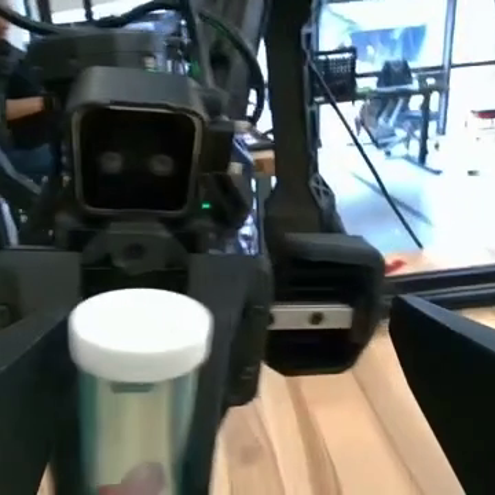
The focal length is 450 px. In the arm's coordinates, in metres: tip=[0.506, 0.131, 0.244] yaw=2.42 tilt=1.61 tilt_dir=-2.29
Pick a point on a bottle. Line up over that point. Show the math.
Bottle: at (140, 329)
Where the gripper would land: below the image
Offset right in the image ≈ -0.021 m
Offset up in the image ≈ -0.028 m, after correcting for the viewing angle (in raw pixels, the point is above the landing spot)
Image right, in the arm's axes = (cos(yaw), sin(yaw)) = (cos(2.42), sin(2.42)) = (-0.751, 0.661)
Image up, in the arm's axes = (-sin(yaw), cos(yaw)) = (-0.661, -0.751)
Move = offset right × image right + offset up × image up = -0.021 × (-0.751, 0.661) + (-0.028) × (-0.661, -0.751) = (0.034, 0.007) m
Goal = tip + move = (0.506, 0.131) + (0.034, 0.007) = (0.540, 0.138) m
Distance to move = √(0.034² + 0.007²) = 0.035 m
Lined up before the move (within 0.02 m)? 0.035 ≥ 0.02, so no
